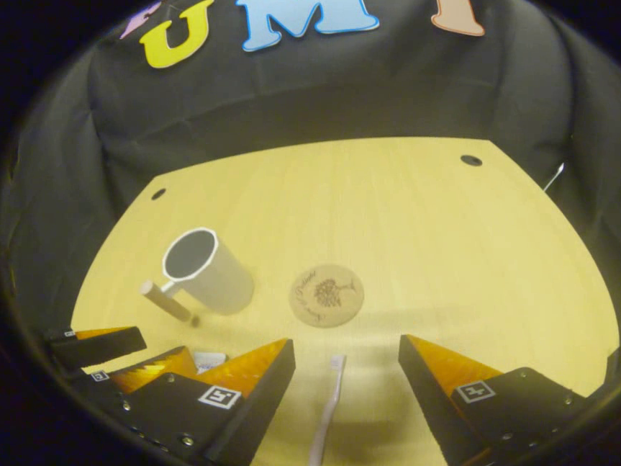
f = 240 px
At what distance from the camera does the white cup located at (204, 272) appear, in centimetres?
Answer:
19.7 cm
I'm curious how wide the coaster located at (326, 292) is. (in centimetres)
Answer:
9.1 cm
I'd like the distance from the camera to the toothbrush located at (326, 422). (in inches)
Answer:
6.9 in
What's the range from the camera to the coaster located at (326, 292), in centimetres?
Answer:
28.4 cm
